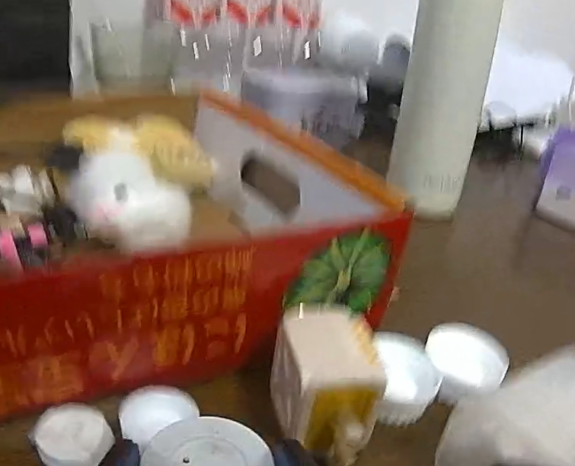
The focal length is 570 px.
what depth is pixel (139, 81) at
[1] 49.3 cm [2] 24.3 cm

1

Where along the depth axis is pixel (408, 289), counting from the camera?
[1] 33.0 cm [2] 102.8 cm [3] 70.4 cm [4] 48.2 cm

1

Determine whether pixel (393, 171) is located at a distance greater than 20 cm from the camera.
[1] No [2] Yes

2

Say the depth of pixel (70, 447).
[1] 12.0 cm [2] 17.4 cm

2

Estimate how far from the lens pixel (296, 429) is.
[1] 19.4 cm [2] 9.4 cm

1

